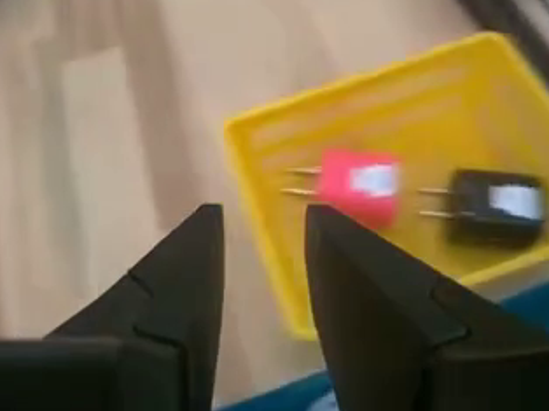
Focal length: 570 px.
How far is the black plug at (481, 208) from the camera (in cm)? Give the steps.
Real size ≈ 3.4 cm
Endpoints: (478, 243), (485, 171)
Size in pixels = √((485 - 478)² + (243 - 171)²) = 72 px
Depth = focal length × real size / size in pixels = 570 × 3.4 / 72 = 26.9 cm
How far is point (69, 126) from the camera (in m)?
0.37
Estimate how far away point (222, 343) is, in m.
0.28
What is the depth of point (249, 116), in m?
0.28
